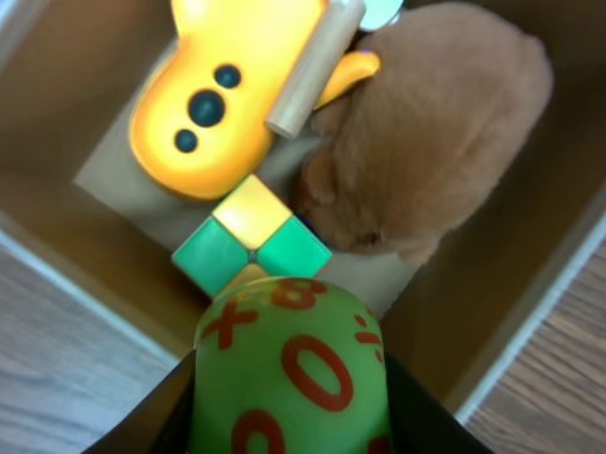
(1) At what distance from the camera does the spot at x=66, y=431 appear in m?
Solution: I'd say 0.222 meters.
(2) the depth at the spot at x=261, y=362 in m?
Solution: The spot at x=261, y=362 sits about 0.069 meters away.
(3) Next, the distance between the spot at x=239, y=366 and the spot at x=66, y=431. In m, please.
Solution: That's roughly 0.215 meters.
(4) Find the distance between the spot at x=373, y=100 and the camera. In m, please.
Solution: Roughly 0.153 meters.
